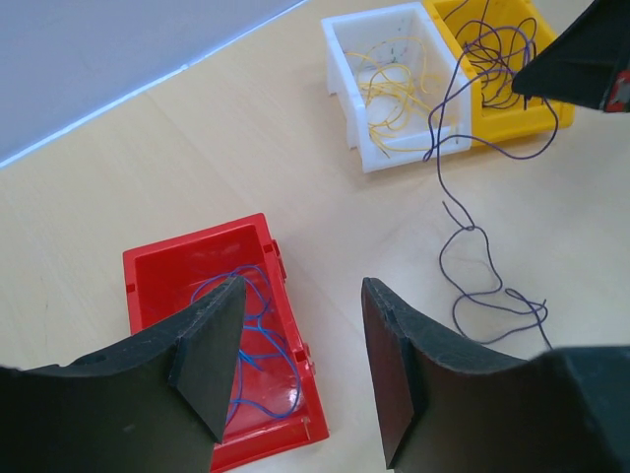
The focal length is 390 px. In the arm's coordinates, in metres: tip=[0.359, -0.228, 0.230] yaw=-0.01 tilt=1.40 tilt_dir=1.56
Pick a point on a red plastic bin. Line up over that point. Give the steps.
Red plastic bin: pixel (164, 271)
Going straight down, the gripper lands at: (323, 381)
Offset right in the image ≈ -0.135 m
Offset up in the image ≈ 0.085 m
Image right, in the arm's axes = (cos(yaw), sin(yaw)) = (cos(-0.01), sin(-0.01)) = (1.000, -0.010)
Image up, in the arm's axes = (-sin(yaw), cos(yaw)) = (0.010, 1.000)
Move = offset right * image right + offset up * image up = -0.135 * (1.000, -0.010) + 0.085 * (0.010, 1.000) = (-0.134, 0.086) m
New position = tip + move = (0.359, -0.228) + (-0.134, 0.086) = (0.225, -0.142) m
Distance to move = sqrt((-0.134)^2 + 0.086^2) = 0.159 m
Lined up to begin with (within 0.02 m)? 0.159 >= 0.02, so no
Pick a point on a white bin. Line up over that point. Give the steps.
White bin: pixel (357, 32)
Going straight down, the gripper lands at: (323, 381)
Offset right in the image ≈ 0.049 m
Offset up in the image ≈ 0.370 m
Image right, in the arm's axes = (cos(yaw), sin(yaw)) = (cos(-0.01), sin(-0.01)) = (1.000, -0.010)
Image up, in the arm's axes = (-sin(yaw), cos(yaw)) = (0.010, 1.000)
Move = offset right * image right + offset up * image up = 0.049 * (1.000, -0.010) + 0.370 * (0.010, 1.000) = (0.053, 0.370) m
New position = tip + move = (0.359, -0.228) + (0.053, 0.370) = (0.412, 0.142) m
Distance to move = sqrt(0.053^2 + 0.370^2) = 0.374 m
Lined up to begin with (within 0.02 m)? 0.374 >= 0.02, so no
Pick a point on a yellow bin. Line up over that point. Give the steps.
Yellow bin: pixel (495, 125)
Going straight down, the gripper lands at: (323, 381)
Offset right in the image ≈ 0.188 m
Offset up in the image ≈ 0.244 m
Image right, in the arm's axes = (cos(yaw), sin(yaw)) = (cos(-0.01), sin(-0.01)) = (1.000, -0.010)
Image up, in the arm's axes = (-sin(yaw), cos(yaw)) = (0.010, 1.000)
Move = offset right * image right + offset up * image up = 0.188 * (1.000, -0.010) + 0.244 * (0.010, 1.000) = (0.190, 0.242) m
New position = tip + move = (0.359, -0.228) + (0.190, 0.242) = (0.549, 0.014) m
Distance to move = sqrt(0.190^2 + 0.242^2) = 0.308 m
Lined up to begin with (within 0.02 m)? 0.308 >= 0.02, so no
